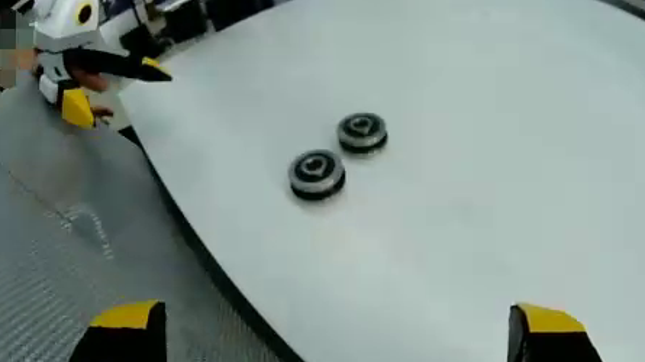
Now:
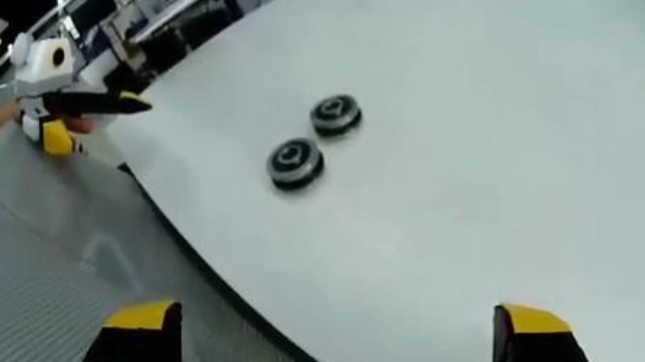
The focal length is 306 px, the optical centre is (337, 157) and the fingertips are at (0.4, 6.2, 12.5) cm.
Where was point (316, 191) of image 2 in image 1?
[335, 207]
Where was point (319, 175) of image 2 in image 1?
[339, 191]
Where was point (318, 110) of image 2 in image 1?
[345, 125]
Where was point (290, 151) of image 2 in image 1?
[314, 162]
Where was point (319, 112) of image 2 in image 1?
[347, 126]
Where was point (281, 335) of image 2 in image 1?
[275, 334]
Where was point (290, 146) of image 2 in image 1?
[314, 157]
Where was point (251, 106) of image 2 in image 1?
[275, 104]
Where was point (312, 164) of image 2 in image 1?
[334, 179]
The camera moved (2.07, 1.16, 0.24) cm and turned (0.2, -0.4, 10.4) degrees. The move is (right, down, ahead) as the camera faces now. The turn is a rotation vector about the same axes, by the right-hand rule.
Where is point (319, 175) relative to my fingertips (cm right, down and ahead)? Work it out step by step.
Match in image 1: (339, 191)
Lens distortion: small
Corrected for the turn = (339, 191) rotated by (-0.2, 0.4, -10.4) degrees = (347, 191)
Disparity in x = 347 − 319 = 28 px
Pixels from centre = 347 − 337 = 10 px
Depth = (focal length × move right − pixels from centre × move ahead) / disparity = (306 × 2.07 − 10 × 0.24) / 28 = (633.42 − 2.4) / 28 = 631.02 / 28 = 22.5 cm
Right of the camera = (x − centre x) × depth / focal length = (319 − 337) × 22.5 / 306 = -1.3 cm
Down from the camera = (y − centre y) × depth / focal length = (175 − 157) × 22.5 / 306 = 1.3 cm
Offset = (right, down, depth) − fingertips = (-1.3, 1.3, 22.5) − (0.4, 6.2, 12.5) = (-1.7, -4.9, 10.0) cm
Between the fingers? no
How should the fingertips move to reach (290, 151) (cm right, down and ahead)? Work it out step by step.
Match in image 1: (314, 162)
Lens distortion: small
Corrected for the turn = (314, 162) rotated by (-0.2, 0.4, -10.4) degrees = (318, 167)
Disparity in x = 318 − 290 = 28 px
Pixels from centre = 318 − 337 = -19 px
Depth = (focal length × move right − pixels from centre × move ahead) / disparity = (306 × 2.07 − (-19) × 0.24) / 28 = (633.42 − (-4.56)) / 28 = 637.98 / 28 = 22.8 cm
Right of the camera = (x − centre x) × depth / focal length = (290 − 337) × 22.8 / 306 = -3.5 cm
Down from the camera = (y − centre y) × depth / focal length = (151 − 157) × 22.8 / 306 = -0.4 cm
Offset = (right, down, depth) − fingertips = (-3.5, -0.4, 22.8) − (0.4, 6.2, 12.5) = (-3.9, -6.6, 10.3) cm
Between the fingers? no
